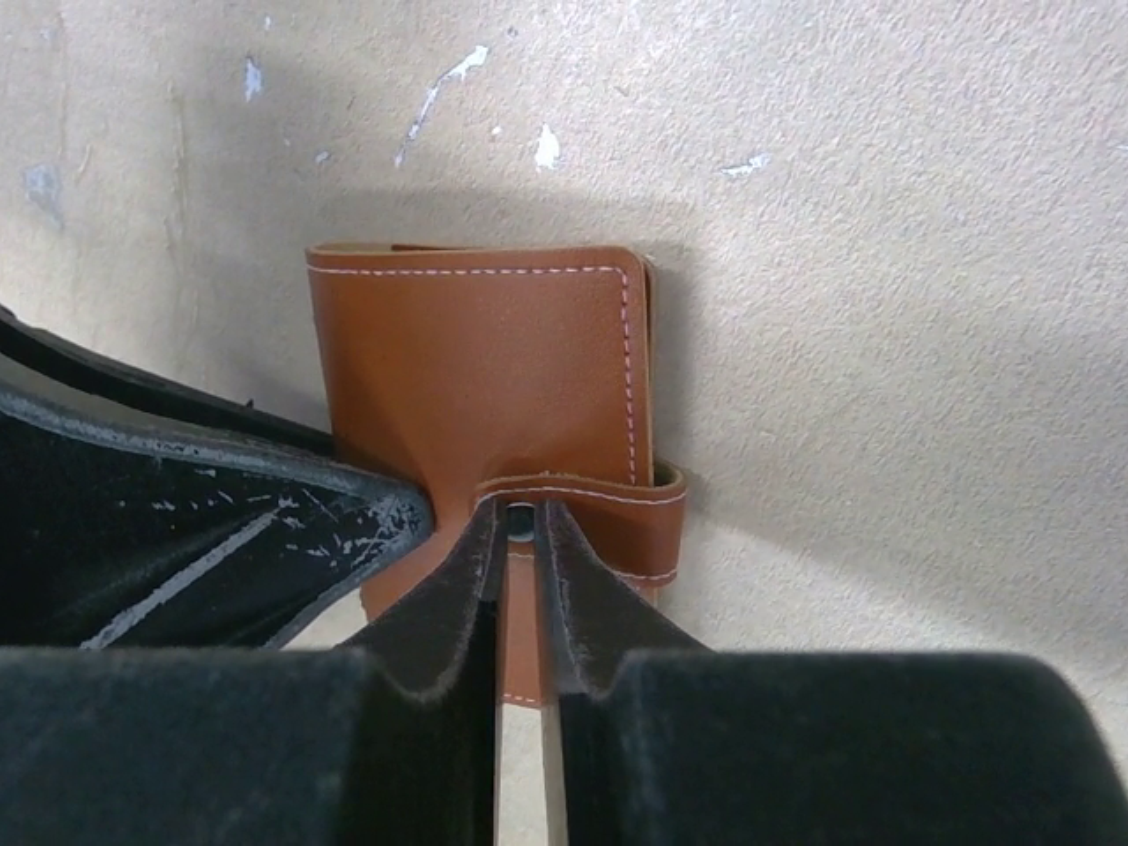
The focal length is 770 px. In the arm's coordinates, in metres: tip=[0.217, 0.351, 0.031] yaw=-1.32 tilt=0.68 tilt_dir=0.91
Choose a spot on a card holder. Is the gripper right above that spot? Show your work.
Card holder: at (473, 371)
Where the gripper would land: (567, 470)
Gap right in the picture ≈ -0.012 m
Gap up in the picture ≈ 0.026 m
Picture right, in the arm's axes = (cos(yaw), sin(yaw)) = (cos(-1.32), sin(-1.32)) = (0.248, -0.969)
Picture up, in the arm's axes = (-sin(yaw), cos(yaw)) = (0.969, 0.248)
Move = gap right × picture right + gap up × picture up = -0.012 × (0.248, -0.969) + 0.026 × (0.969, 0.248) = (0.022, 0.018) m
Goal = tip + move = (0.217, 0.351) + (0.022, 0.018) = (0.239, 0.369) m
Distance to move = √(0.022² + 0.018²) = 0.028 m
Lined up (within 0.02 m)? 0.028 ≥ 0.02, so no
